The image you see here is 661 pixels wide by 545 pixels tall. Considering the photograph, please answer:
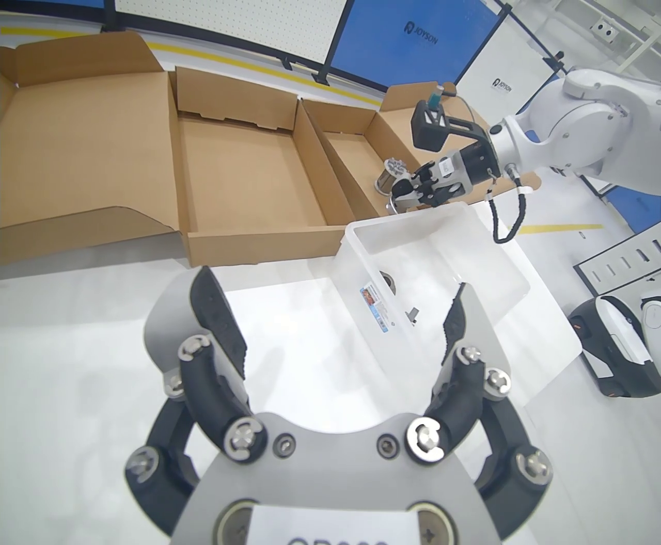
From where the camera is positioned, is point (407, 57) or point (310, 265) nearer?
point (310, 265)

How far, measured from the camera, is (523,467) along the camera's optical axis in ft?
0.20

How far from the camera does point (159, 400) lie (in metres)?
0.23

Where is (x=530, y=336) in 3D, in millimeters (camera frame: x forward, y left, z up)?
(483, -418, -126)

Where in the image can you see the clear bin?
(356, 233)

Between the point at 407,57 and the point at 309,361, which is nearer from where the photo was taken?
the point at 309,361

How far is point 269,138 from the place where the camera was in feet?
1.54

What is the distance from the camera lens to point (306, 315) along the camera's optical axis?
33.4 cm

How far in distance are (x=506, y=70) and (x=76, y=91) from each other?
3171mm

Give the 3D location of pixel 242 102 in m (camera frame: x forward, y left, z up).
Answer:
(0.415, 0.141, 0.297)

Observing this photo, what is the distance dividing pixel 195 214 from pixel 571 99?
468 millimetres

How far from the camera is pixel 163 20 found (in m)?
1.19

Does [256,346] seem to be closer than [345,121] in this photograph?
Yes

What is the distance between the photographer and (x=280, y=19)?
1.36 m

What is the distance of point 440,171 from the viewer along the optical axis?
34.6cm

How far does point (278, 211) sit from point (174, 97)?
250 millimetres

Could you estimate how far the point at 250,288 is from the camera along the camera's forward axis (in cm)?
32.2

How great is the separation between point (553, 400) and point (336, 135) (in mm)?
1552
